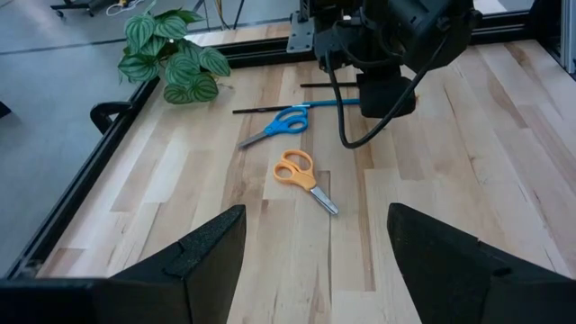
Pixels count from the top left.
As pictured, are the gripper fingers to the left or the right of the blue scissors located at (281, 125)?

right

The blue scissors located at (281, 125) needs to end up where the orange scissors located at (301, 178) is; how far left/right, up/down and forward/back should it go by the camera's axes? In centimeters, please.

right 2.8 / down 7.9 / back 7.3

